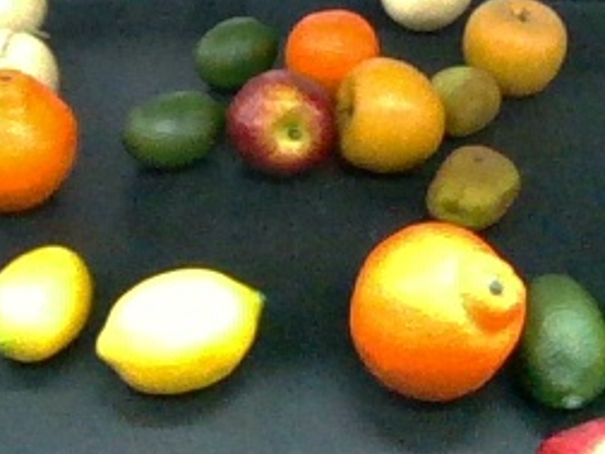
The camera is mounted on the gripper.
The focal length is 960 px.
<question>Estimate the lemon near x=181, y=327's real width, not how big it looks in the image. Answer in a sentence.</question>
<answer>Side to side, the width of the lemon near x=181, y=327 is about 7.7 centimeters.</answer>
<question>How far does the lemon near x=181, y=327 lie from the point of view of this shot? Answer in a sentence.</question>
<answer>The camera's distance to the lemon near x=181, y=327 comes out to 52.5 centimeters.</answer>
